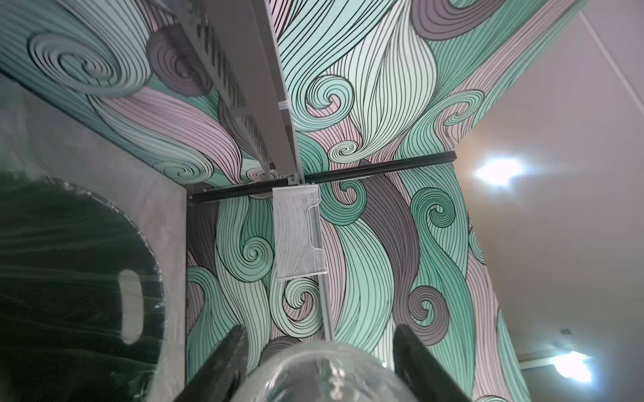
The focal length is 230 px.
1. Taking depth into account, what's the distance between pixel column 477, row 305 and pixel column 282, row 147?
A straight line from pixel column 477, row 305 to pixel column 282, row 147 would be 759mm long.
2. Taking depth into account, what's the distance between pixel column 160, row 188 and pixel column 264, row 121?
A straight line from pixel column 160, row 188 to pixel column 264, row 121 would be 483mm long.
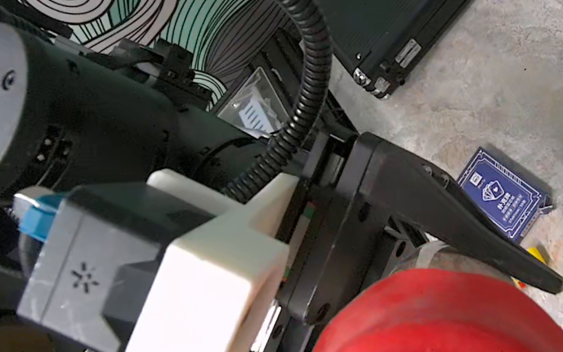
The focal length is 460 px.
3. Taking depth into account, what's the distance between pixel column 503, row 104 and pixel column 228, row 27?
A straight line from pixel column 503, row 104 to pixel column 228, row 27 would be 439mm long.
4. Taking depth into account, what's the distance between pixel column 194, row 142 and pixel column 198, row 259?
A straight line from pixel column 194, row 142 to pixel column 198, row 259 would be 115mm long.
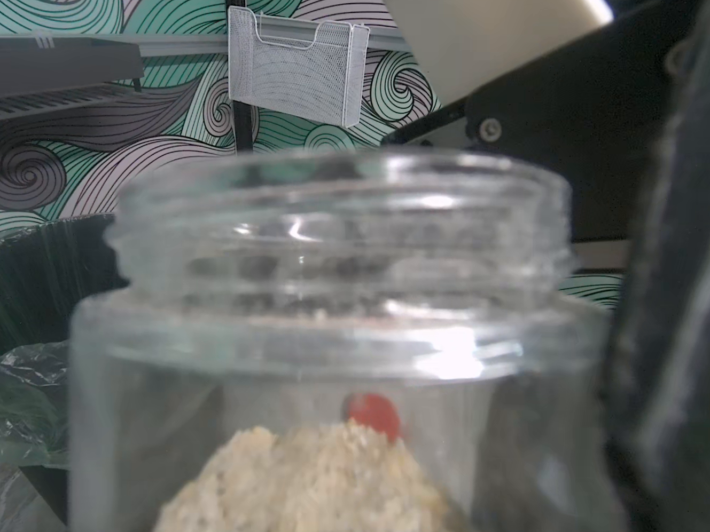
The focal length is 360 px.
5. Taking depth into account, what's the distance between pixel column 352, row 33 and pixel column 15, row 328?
A straight line from pixel column 352, row 33 to pixel column 15, row 328 would be 591mm long.
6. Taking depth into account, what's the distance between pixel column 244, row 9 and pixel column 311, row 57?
A straight line from pixel column 244, row 9 to pixel column 311, row 57 would be 157mm long.
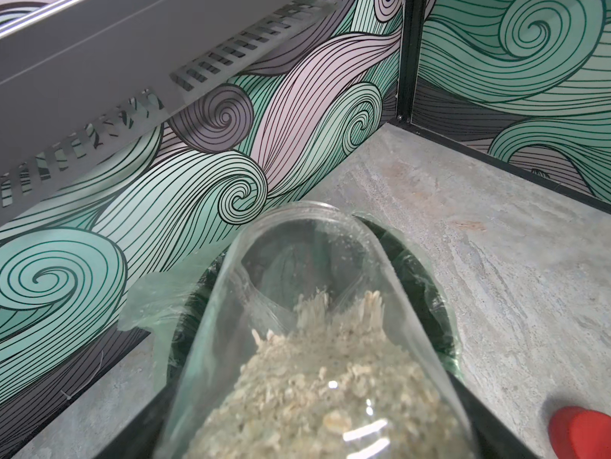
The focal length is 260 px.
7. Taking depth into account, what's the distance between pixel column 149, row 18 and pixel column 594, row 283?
A straight line from pixel column 149, row 18 to pixel column 594, row 283 would be 603mm long.
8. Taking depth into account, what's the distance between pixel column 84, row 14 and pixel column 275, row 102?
A straight line from pixel column 84, row 14 to pixel column 275, row 102 would be 254mm long.
